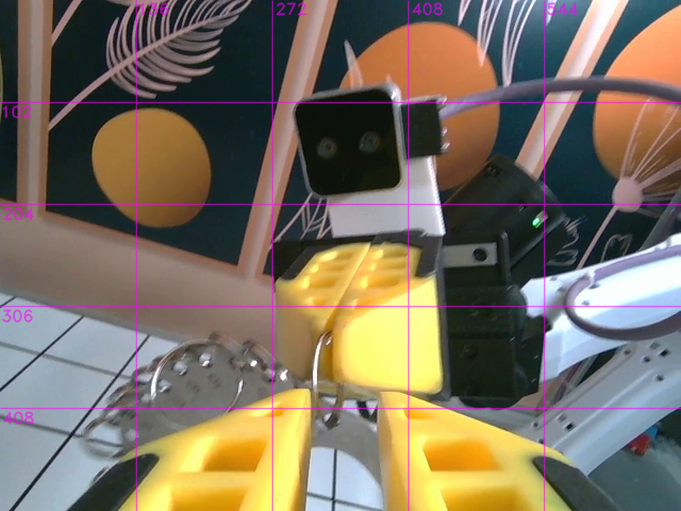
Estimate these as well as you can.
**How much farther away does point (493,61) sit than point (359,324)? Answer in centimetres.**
44.9

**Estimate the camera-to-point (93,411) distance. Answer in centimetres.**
48.9

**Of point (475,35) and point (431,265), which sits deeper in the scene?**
point (475,35)

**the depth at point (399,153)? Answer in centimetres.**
17.6

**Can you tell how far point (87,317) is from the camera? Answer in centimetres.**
62.7

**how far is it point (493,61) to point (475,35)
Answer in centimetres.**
4.1

